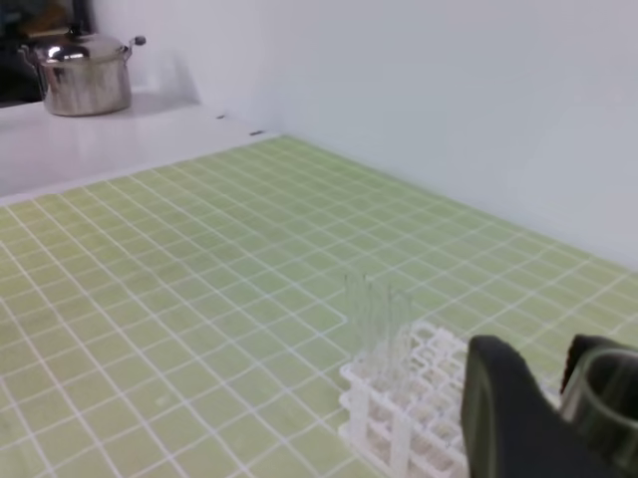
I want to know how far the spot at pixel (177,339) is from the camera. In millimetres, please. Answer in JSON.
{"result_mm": 619}
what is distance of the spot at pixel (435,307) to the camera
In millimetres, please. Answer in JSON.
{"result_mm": 670}
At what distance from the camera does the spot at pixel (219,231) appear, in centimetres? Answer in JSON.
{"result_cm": 83.8}
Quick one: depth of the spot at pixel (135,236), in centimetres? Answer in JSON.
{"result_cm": 82.5}
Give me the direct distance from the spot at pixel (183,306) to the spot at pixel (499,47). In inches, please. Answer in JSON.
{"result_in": 20.4}
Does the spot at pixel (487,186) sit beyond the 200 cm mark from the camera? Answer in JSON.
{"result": false}
